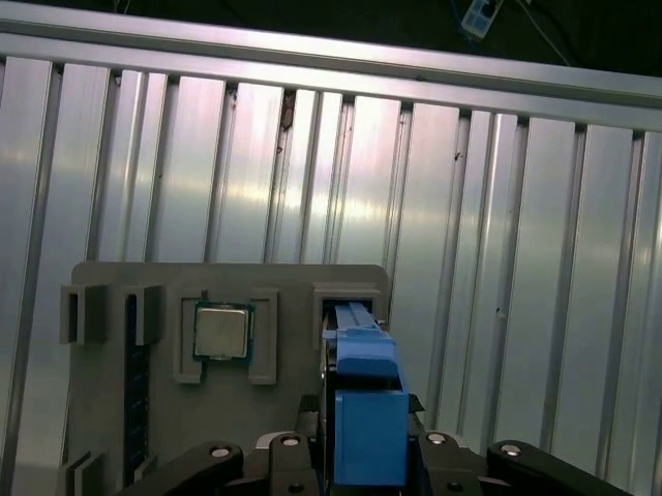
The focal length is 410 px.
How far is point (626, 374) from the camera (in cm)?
27.5
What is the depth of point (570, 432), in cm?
27.4
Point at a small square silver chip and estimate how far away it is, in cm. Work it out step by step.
Pixel: (221, 326)
Opposite edges: (195, 331), (248, 333)
Span in the image = sqrt((248 - 195)^2 + (333 - 331)^2) = 53 px
Real span: about 3.3 cm
Depth = focal length * real span / span in the image = 410 * 3.3 / 53 = 25.5 cm
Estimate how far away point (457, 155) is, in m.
0.28
